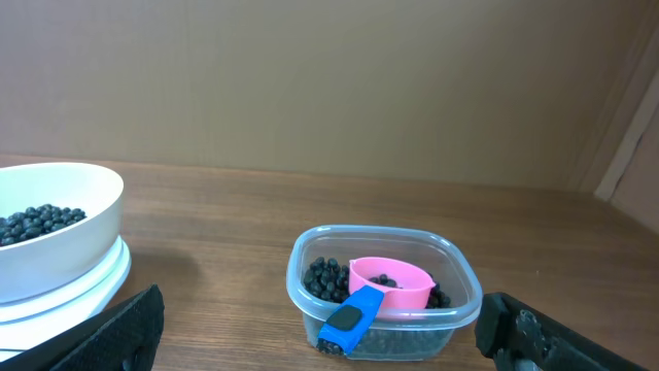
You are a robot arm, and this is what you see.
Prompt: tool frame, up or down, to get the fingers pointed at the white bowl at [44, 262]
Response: Down.

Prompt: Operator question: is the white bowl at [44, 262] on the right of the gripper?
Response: No.

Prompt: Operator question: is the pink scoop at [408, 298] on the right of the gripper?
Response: Yes.

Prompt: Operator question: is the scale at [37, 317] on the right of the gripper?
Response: No.

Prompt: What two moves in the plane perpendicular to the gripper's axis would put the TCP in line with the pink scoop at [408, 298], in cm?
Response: Right 6.4 cm, down 12.0 cm.

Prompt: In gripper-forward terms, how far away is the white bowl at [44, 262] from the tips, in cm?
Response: ~13.4 cm.

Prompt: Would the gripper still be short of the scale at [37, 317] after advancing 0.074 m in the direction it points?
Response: Yes.

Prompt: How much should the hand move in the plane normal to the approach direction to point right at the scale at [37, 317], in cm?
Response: Left 23.8 cm, down 14.1 cm.

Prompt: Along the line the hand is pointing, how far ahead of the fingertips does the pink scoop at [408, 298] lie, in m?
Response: ~0.132 m.

